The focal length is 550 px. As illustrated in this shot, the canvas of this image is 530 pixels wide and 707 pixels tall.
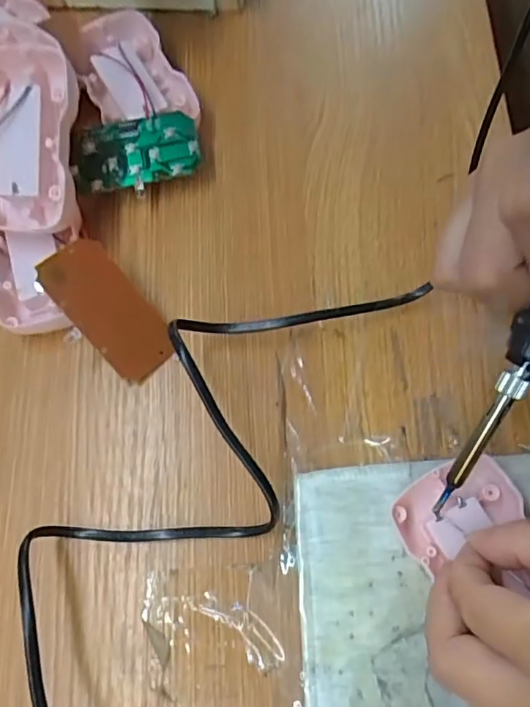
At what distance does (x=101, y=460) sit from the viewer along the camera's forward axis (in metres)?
0.28

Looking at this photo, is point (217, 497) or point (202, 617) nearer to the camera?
point (202, 617)

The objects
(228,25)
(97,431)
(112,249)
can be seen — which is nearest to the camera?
(97,431)

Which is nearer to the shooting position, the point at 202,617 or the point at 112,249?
the point at 202,617

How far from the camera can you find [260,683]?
22.2 centimetres

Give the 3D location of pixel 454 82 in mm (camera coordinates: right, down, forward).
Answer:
(118, -157, 364)

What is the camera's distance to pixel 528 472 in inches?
9.72

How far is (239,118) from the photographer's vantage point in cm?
36.8

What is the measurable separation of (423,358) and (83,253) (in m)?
0.18

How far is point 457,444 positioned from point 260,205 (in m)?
0.18

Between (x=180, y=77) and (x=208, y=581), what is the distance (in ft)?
0.94

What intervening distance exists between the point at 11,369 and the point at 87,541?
0.339 feet

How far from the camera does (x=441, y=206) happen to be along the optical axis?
32.5 cm

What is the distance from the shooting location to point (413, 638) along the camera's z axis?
0.22m

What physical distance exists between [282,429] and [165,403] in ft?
0.21

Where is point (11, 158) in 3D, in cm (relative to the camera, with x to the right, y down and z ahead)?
(-12.8, -9.3, 31.7)

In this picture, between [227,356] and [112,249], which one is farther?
[112,249]

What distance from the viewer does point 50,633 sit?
9.68 inches

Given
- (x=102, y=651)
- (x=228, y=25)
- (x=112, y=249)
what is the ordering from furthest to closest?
(x=228, y=25) > (x=112, y=249) > (x=102, y=651)

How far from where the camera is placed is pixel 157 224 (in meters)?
0.34

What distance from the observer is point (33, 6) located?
0.41 meters

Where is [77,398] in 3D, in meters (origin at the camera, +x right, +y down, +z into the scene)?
(-0.097, 0.028, 0.296)

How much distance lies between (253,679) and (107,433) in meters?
0.14
